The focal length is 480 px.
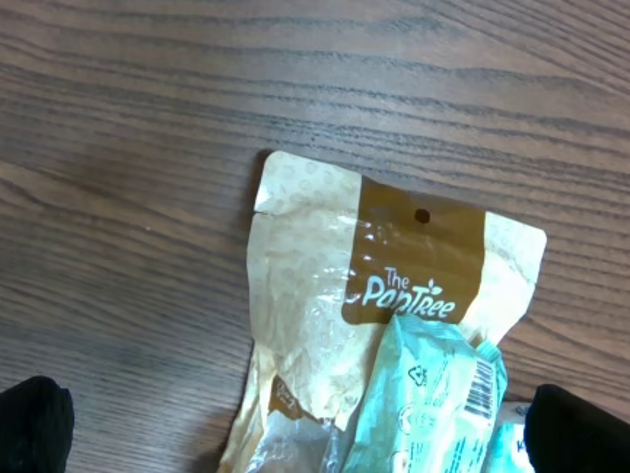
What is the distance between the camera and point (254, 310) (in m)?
0.202

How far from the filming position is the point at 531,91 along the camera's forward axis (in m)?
0.234

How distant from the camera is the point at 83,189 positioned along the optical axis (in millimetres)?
207

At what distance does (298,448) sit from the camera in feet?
0.732

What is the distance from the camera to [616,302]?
269 mm

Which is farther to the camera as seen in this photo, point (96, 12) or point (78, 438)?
point (78, 438)

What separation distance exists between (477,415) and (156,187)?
178 mm

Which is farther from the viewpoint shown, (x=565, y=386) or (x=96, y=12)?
(x=565, y=386)

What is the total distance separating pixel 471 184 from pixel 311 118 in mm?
87

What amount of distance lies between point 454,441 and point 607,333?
12.5 centimetres

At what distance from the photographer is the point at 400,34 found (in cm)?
21.8

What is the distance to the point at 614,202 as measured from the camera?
25.5cm

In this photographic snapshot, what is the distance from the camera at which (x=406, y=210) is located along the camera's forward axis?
21.7cm

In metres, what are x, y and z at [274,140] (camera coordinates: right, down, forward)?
(-0.019, -0.044, 0.218)

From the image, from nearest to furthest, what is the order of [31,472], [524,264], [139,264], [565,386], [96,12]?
1. [31,472]
2. [96,12]
3. [139,264]
4. [524,264]
5. [565,386]

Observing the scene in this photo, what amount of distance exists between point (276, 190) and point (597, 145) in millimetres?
169

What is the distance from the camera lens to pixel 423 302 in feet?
0.701

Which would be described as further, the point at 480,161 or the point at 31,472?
the point at 480,161

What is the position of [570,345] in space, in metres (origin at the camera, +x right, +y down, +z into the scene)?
(0.143, 0.061, 0.269)

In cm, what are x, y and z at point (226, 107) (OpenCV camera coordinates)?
(-4.0, -5.8, 21.1)

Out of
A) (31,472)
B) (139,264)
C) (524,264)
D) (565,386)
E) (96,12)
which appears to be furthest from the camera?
(565,386)

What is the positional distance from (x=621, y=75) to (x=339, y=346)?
0.641ft

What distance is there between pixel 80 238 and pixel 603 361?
11.33 inches
